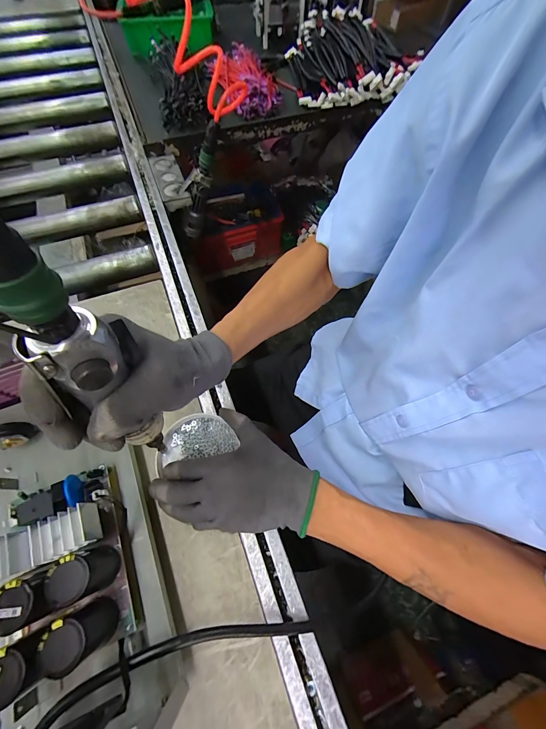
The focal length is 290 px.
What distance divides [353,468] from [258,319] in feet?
0.916

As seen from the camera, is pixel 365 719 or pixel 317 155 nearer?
pixel 365 719

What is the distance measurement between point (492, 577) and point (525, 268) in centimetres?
26.2

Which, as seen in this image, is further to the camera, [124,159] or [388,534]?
[124,159]

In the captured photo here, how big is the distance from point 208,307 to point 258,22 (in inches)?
31.40

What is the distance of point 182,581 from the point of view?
29.3 centimetres

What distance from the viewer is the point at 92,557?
0.824 feet

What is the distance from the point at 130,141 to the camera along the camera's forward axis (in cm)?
62.8

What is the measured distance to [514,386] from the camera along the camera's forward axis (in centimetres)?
19.3

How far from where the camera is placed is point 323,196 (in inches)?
36.63

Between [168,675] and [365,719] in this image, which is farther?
[365,719]

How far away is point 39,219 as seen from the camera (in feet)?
1.730

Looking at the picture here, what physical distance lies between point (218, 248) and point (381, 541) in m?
0.887

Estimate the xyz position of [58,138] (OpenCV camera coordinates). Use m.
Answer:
(-0.482, -0.507, 0.646)

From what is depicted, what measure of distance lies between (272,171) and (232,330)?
1031mm

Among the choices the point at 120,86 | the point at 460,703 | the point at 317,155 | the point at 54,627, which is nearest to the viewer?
the point at 54,627

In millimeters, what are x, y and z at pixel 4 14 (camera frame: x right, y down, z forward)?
(-768, -1000, 821)

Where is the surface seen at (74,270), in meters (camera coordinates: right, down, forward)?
(-0.335, -0.158, 0.485)

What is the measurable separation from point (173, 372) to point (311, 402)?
1.129 ft

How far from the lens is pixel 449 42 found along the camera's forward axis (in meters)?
0.195

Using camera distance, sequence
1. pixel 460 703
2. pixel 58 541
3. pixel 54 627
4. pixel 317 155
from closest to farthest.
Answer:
pixel 54 627
pixel 58 541
pixel 460 703
pixel 317 155

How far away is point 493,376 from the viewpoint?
20.4 centimetres

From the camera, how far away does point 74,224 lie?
21.64 inches
